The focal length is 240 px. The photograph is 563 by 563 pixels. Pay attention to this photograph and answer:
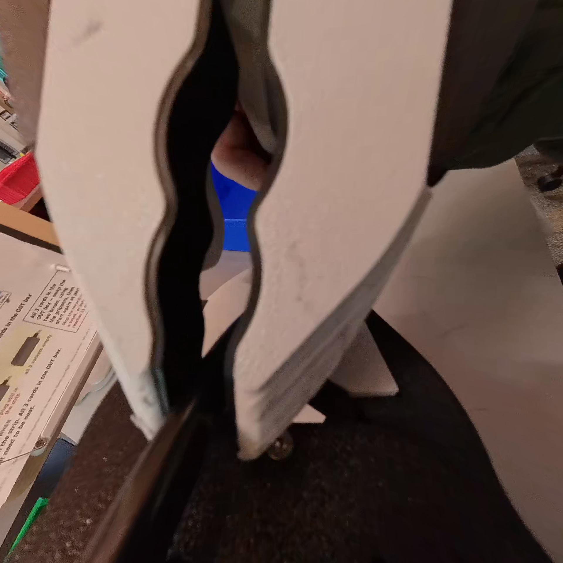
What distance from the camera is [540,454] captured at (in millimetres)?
189

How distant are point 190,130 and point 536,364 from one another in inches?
12.52

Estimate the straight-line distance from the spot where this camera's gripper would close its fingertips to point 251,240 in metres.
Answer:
0.105

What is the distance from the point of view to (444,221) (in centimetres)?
31.6

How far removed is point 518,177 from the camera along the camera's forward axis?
0.303m

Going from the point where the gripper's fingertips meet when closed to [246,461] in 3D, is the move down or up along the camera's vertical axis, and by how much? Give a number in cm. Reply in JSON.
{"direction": "down", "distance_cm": 4.6}

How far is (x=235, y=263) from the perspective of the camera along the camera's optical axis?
44.5cm

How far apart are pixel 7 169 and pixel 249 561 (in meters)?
2.141

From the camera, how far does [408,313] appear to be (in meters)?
0.280

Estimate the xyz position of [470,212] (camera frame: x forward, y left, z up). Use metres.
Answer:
(0.307, -0.246, 0.090)

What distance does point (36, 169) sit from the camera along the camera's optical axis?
1305 mm

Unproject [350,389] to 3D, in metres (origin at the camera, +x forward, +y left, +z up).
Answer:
(0.063, -0.019, -0.029)

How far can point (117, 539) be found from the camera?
0.109ft

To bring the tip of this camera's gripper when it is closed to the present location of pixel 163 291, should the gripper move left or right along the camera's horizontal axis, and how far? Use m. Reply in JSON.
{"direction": "left", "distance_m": 0.019}

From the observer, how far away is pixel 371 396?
0.062 meters

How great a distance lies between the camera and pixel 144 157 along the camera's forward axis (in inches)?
1.45

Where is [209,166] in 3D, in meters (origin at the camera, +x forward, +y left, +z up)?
(0.070, 0.021, 0.034)

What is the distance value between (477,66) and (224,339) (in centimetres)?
7.0

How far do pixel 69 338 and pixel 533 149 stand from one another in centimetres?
179.1

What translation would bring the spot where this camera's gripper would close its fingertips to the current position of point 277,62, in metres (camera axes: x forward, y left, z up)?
(-0.107, 0.000, 0.023)

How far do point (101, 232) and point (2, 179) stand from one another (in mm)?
2086
